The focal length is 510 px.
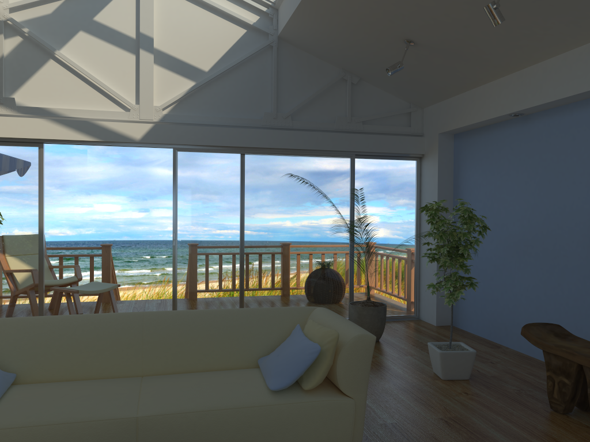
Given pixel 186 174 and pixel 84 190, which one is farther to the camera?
pixel 84 190

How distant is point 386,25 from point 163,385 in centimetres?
356

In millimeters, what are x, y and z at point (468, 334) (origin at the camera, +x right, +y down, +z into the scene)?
(1850, 1212, 5443)

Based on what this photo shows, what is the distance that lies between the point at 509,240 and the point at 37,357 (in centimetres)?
410

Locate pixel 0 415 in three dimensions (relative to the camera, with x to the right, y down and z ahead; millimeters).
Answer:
(-1335, 883, 2319)

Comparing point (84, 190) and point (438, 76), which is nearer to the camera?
point (438, 76)

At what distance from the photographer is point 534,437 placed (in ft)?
9.65

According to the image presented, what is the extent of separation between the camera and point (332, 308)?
233 inches

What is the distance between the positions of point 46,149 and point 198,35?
22.6 feet

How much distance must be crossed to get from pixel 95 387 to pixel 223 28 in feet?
13.6

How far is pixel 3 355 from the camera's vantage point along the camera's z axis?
9.26 ft

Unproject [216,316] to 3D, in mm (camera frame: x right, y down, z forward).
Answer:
(-493, 606, 3227)

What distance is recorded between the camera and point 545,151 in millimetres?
4461

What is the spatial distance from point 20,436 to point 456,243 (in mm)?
3141

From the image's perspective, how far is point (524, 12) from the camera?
12.1ft

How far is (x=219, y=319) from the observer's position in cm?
321

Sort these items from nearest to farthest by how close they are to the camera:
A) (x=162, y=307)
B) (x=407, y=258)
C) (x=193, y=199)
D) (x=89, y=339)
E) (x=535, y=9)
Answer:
(x=89, y=339) → (x=535, y=9) → (x=193, y=199) → (x=407, y=258) → (x=162, y=307)

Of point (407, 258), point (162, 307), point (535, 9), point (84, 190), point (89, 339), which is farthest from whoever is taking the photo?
point (84, 190)

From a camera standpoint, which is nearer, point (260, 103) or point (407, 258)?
point (260, 103)

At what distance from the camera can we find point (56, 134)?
200 inches

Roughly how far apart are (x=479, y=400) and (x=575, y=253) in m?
1.53

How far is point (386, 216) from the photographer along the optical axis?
6131 mm

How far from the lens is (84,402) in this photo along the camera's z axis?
248cm
